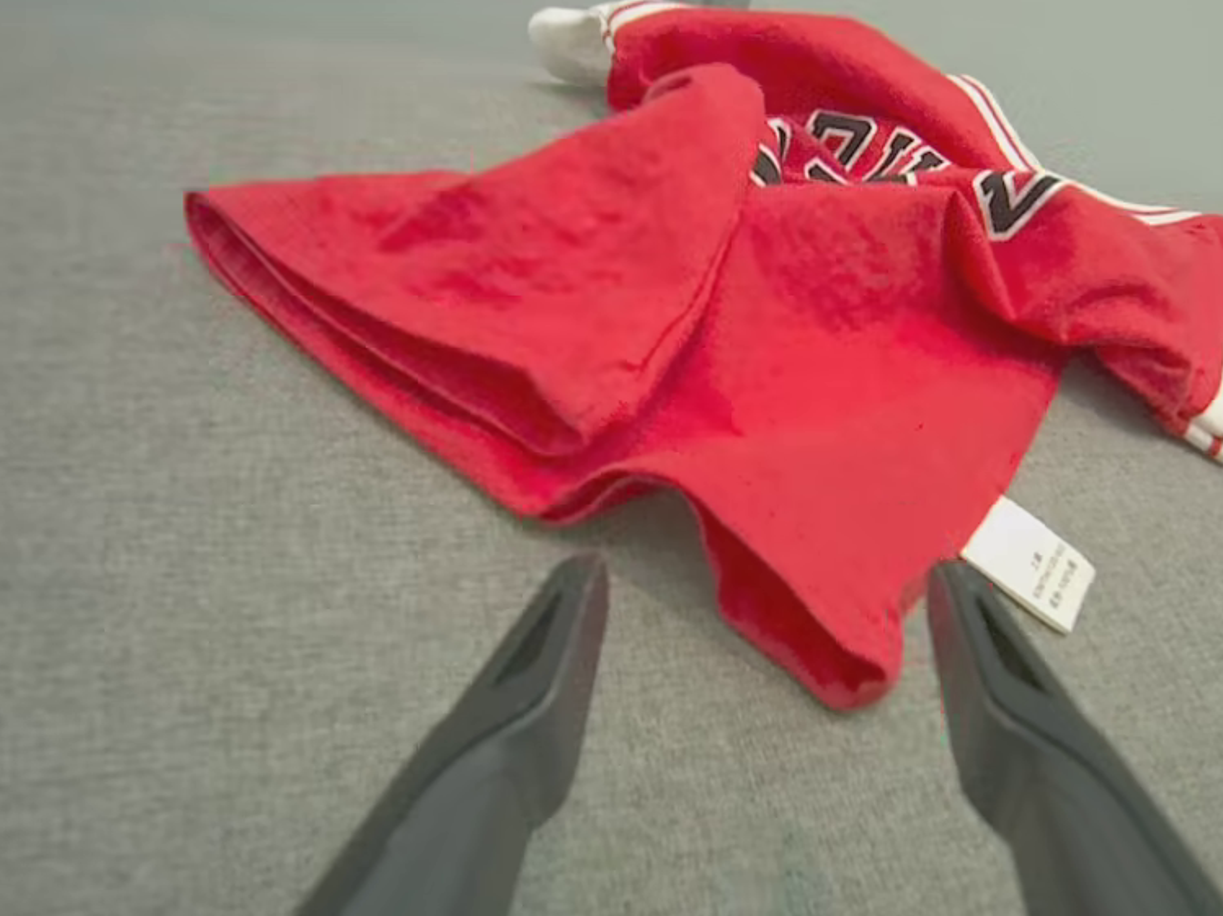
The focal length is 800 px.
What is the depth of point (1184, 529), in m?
0.23
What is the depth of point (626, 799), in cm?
13.9
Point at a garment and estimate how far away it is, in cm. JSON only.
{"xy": [750, 306], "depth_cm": 21.3}
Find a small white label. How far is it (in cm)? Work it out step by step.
Position in the image: (1018, 551)
Edge pixels: (982, 525), (1082, 602)
Size in the image = √((1082 − 982)² + (602 − 525)²) = 126 px
Actual size ≈ 3.1 cm
Depth = focal length × actual size ÷ size in the image = 800 × 3.1 ÷ 126 = 19.7 cm
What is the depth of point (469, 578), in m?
0.16
